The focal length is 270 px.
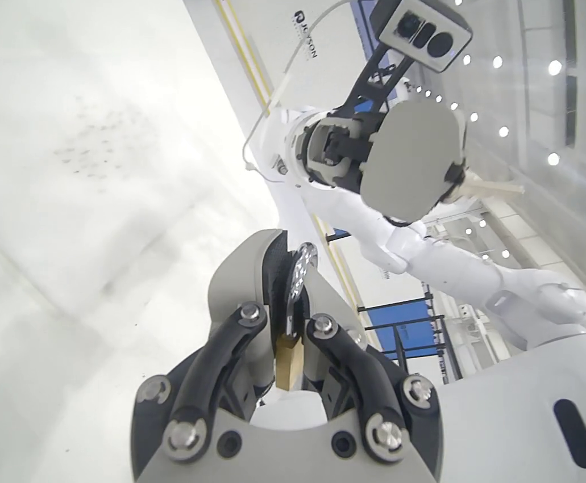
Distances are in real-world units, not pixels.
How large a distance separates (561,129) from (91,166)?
562.5 centimetres

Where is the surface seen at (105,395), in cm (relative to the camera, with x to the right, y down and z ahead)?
(-16.6, 13.6, 22.4)

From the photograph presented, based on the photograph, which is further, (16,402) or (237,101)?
(237,101)

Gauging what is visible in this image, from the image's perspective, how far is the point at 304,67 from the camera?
8.836 ft

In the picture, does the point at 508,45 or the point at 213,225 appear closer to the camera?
the point at 213,225

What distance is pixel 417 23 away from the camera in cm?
18.4

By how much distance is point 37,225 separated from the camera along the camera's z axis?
0.208m

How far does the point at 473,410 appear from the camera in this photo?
323 millimetres

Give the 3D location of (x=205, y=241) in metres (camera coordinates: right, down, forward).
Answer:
(-0.132, 0.000, 0.408)

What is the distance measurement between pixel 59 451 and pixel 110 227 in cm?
19.3

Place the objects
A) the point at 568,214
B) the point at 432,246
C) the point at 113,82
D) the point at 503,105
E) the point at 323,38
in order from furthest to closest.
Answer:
the point at 503,105 > the point at 568,214 > the point at 323,38 > the point at 432,246 > the point at 113,82

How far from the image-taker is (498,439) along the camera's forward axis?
0.282m

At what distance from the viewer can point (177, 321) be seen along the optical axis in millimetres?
322

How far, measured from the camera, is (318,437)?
58 millimetres

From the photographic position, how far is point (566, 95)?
3.528 m

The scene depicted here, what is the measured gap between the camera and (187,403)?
0.204 ft

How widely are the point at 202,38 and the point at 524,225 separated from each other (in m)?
5.784

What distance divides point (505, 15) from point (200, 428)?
6194 millimetres

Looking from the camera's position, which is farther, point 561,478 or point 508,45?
point 508,45

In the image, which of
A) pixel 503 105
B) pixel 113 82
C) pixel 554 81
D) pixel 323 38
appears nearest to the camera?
pixel 113 82

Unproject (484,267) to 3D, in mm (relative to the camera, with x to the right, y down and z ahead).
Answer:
(326, 44, 452)

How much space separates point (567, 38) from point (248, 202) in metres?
5.213

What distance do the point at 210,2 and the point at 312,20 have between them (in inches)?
35.30
